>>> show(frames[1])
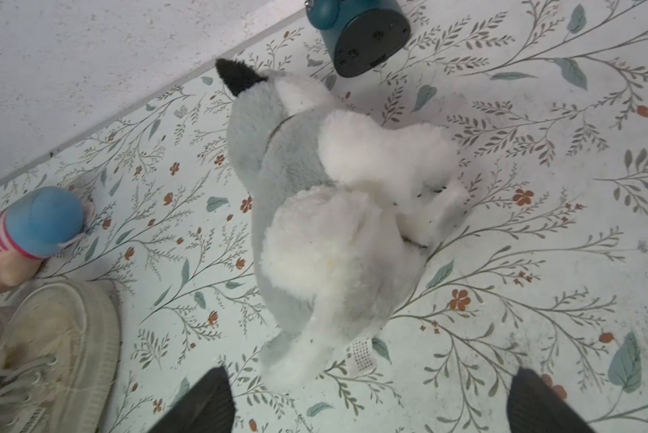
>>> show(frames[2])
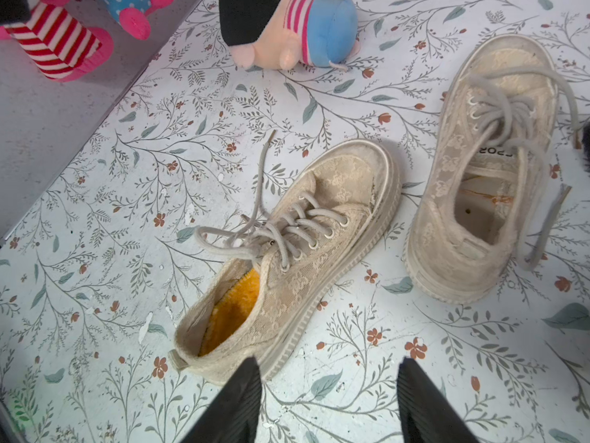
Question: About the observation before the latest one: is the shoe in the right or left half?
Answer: Left

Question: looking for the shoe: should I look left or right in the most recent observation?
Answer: Right

